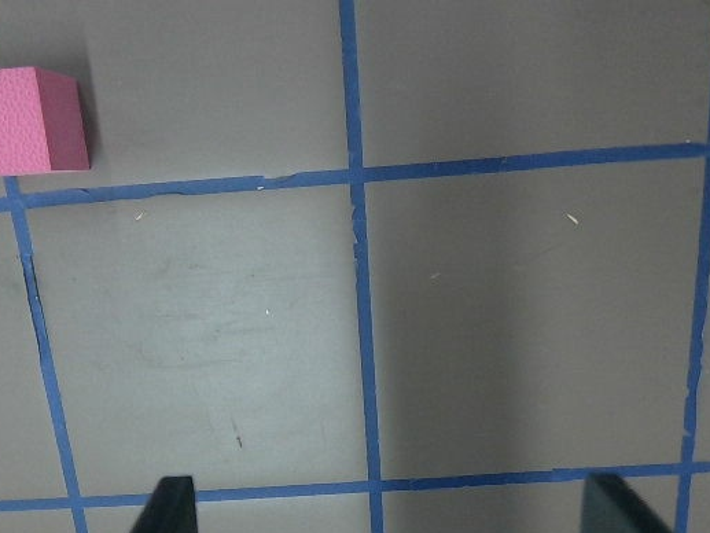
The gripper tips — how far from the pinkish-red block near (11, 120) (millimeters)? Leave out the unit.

333

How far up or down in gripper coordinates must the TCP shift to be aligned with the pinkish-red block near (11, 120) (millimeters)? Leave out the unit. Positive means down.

-112

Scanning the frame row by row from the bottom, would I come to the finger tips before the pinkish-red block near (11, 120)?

yes

